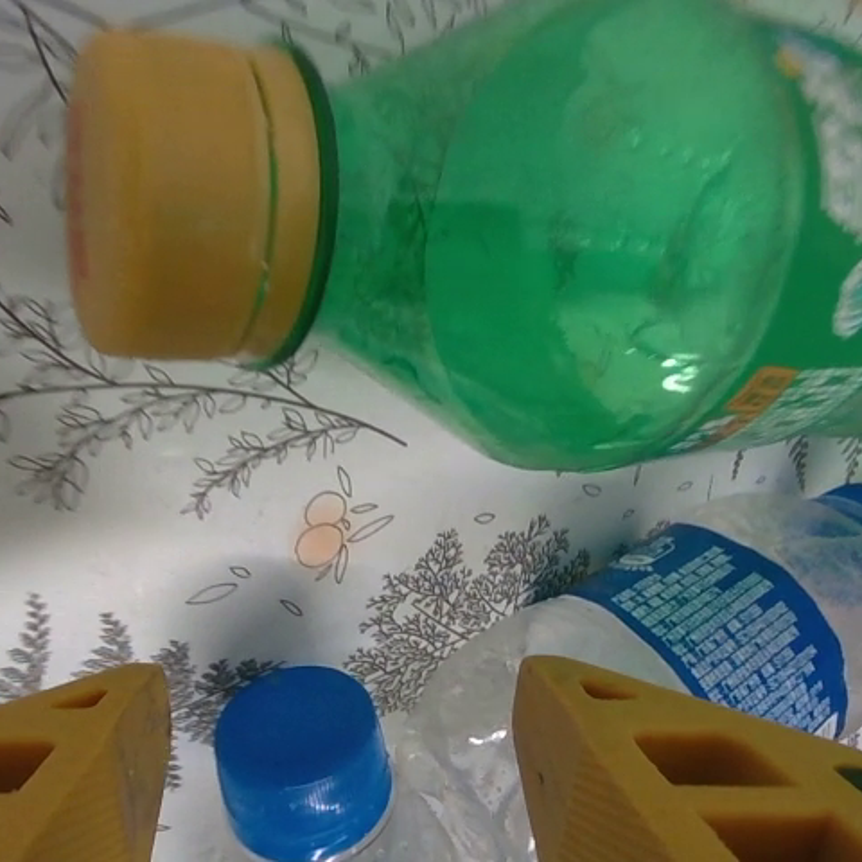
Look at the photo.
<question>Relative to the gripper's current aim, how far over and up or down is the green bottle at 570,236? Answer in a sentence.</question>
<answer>Lining the jaws up with the green bottle at 570,236 requires a translation of 2.2cm right and 5.9cm up.</answer>
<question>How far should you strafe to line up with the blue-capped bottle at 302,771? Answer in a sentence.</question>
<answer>The left/right displacement of the blue-capped bottle at 302,771 relative to the tool tip is 0.6cm left.</answer>
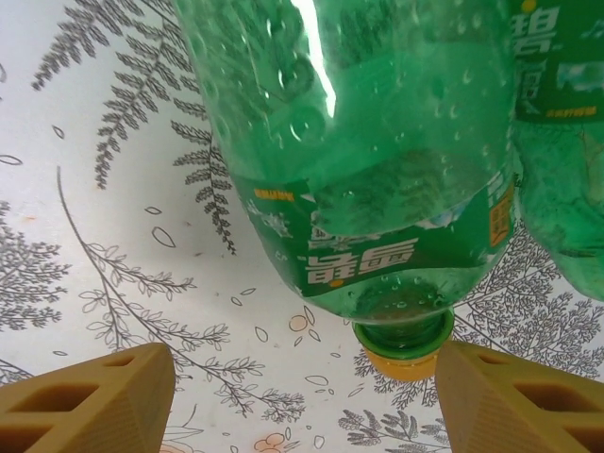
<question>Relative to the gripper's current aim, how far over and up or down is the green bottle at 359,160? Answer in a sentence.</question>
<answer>Lining the jaws up with the green bottle at 359,160 requires a translation of 0.8cm right and 5.5cm up.</answer>
